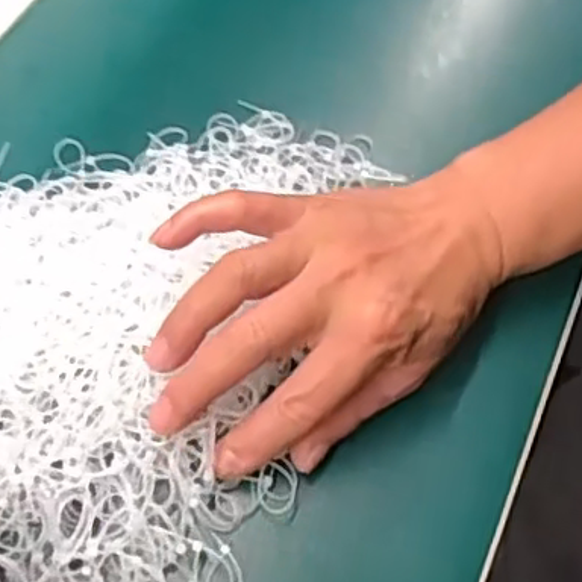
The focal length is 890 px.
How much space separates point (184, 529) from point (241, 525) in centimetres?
2.3

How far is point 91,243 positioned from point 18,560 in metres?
0.14

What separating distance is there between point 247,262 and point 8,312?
0.361 ft

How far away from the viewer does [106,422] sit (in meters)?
0.37

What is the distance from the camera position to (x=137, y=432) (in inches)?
14.50

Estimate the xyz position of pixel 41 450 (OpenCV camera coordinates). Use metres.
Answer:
(-0.100, 0.064, 0.366)

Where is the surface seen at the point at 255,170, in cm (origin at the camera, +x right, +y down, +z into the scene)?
(-1.8, -6.0, 44.1)

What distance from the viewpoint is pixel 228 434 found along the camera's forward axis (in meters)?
0.37

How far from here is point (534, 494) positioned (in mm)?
364

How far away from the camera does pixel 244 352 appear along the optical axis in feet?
1.11

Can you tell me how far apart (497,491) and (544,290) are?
91mm

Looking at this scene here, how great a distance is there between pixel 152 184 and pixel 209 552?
17.3cm

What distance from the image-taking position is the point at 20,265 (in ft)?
1.28

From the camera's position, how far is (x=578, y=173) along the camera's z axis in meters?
0.38

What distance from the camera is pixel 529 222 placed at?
38.5cm

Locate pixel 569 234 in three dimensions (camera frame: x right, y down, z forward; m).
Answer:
(0.122, -0.025, 0.387)

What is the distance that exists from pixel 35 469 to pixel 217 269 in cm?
11.0

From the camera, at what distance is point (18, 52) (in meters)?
0.51
